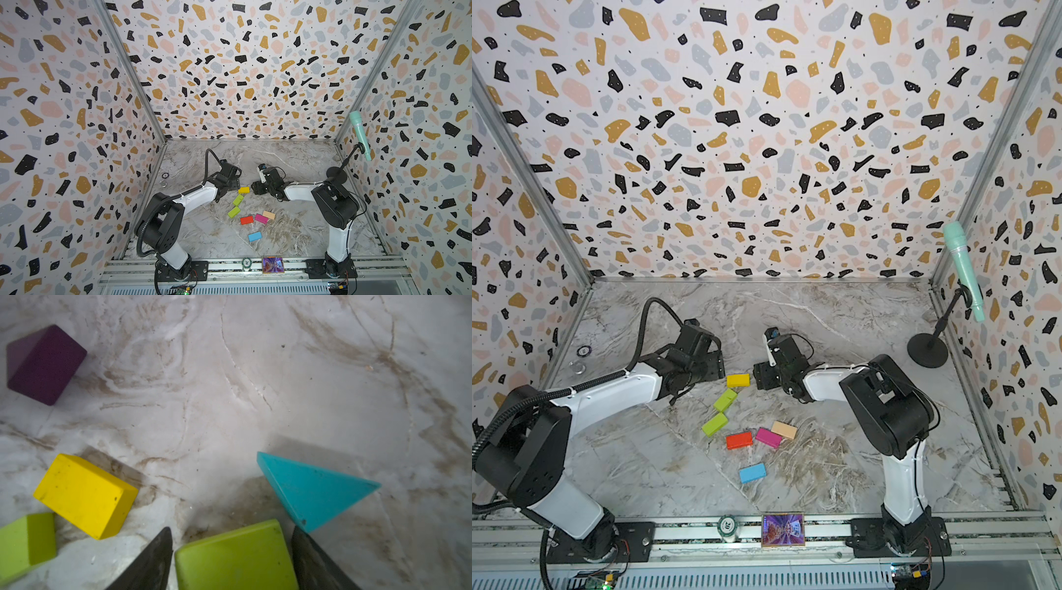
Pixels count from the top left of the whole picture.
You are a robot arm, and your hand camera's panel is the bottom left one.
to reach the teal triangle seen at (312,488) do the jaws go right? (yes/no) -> yes
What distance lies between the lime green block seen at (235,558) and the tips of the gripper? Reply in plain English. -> The gap from the gripper tips to the lime green block seen at (235,558) is around 13 mm.
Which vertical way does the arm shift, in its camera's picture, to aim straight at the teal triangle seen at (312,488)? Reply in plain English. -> To line up on the teal triangle seen at (312,488), the camera view shows the gripper should go up.
